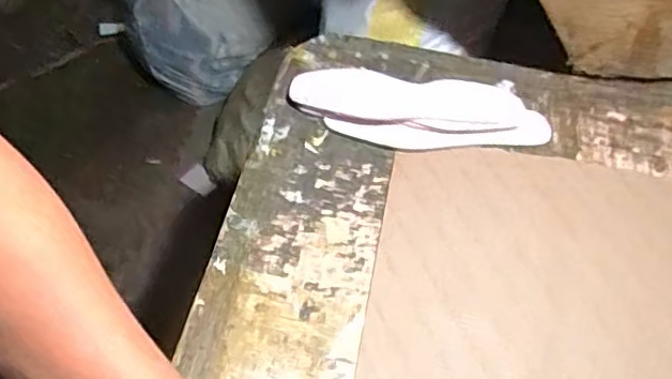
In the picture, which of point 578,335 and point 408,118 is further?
point 408,118

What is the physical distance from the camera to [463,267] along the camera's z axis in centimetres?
60.9

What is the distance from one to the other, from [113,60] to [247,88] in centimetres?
52.1

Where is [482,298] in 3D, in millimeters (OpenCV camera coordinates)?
(137, 102, 592)

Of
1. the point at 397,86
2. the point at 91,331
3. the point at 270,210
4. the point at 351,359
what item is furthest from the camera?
the point at 397,86

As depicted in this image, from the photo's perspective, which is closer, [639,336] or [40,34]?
[639,336]

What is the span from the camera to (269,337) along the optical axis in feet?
1.830

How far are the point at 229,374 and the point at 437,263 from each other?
0.220 meters

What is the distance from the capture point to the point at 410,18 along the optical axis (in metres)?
1.022

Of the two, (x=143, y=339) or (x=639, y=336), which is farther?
(x=639, y=336)

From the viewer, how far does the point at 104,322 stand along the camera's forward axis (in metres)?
0.353

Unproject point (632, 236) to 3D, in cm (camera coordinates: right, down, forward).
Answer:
(29.7, 4.6, 62.9)

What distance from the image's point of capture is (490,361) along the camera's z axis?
0.557 meters

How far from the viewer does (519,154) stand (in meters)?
0.681

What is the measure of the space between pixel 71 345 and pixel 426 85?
0.492m

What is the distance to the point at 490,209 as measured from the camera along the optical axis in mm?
641

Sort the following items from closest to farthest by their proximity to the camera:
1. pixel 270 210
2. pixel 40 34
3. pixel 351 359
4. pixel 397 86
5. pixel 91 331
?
pixel 91 331 → pixel 351 359 → pixel 270 210 → pixel 397 86 → pixel 40 34

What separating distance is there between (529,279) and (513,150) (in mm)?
153

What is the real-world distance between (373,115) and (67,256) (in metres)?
0.404

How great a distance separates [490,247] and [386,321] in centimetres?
13.0

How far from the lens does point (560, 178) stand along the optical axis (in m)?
0.667

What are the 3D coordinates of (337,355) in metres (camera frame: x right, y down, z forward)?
(0.001, 0.146, 0.551)

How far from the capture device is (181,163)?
60.10 inches
